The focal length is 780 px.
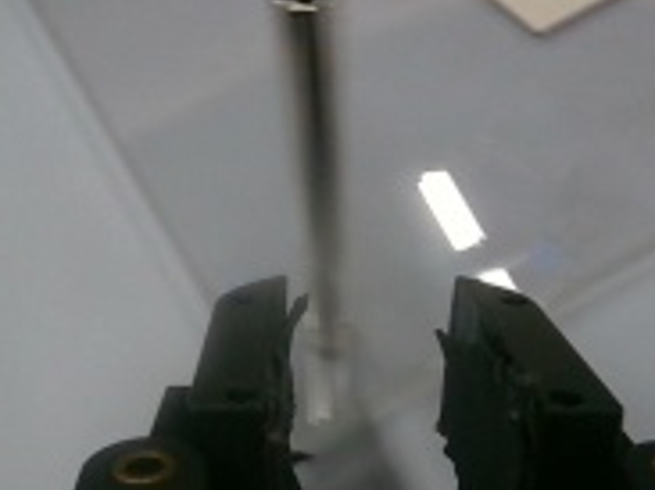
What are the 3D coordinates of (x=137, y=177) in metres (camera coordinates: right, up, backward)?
(-0.038, 0.013, -0.154)

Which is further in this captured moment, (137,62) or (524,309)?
(137,62)

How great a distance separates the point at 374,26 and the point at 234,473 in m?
0.127

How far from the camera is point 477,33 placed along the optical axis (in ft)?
0.569

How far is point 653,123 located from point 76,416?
121 mm

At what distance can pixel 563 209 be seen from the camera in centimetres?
14.6

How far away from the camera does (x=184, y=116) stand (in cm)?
16.3

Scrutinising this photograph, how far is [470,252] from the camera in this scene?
0.142 m

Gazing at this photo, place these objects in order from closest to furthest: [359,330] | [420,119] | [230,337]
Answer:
[230,337]
[359,330]
[420,119]

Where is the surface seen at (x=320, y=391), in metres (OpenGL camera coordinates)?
(-0.001, -0.024, -0.127)

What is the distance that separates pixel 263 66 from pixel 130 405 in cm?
8.1

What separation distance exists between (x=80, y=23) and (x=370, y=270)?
94 millimetres

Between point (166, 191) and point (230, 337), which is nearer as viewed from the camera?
point (230, 337)

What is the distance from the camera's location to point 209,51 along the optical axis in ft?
0.571

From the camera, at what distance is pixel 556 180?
0.492 ft

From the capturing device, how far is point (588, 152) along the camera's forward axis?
0.154 meters

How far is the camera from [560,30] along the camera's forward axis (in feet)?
0.570

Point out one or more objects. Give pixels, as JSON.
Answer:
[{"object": "similar blurred shiny strip", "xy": [309, 152]}]
